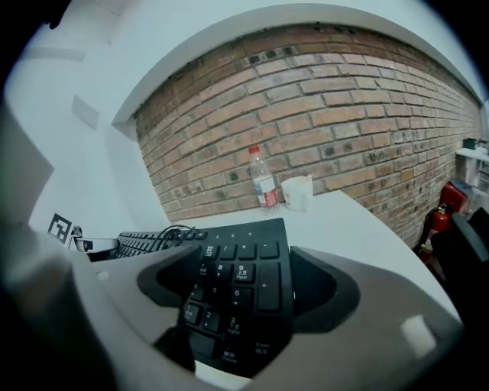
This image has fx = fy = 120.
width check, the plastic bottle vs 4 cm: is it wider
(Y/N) Y
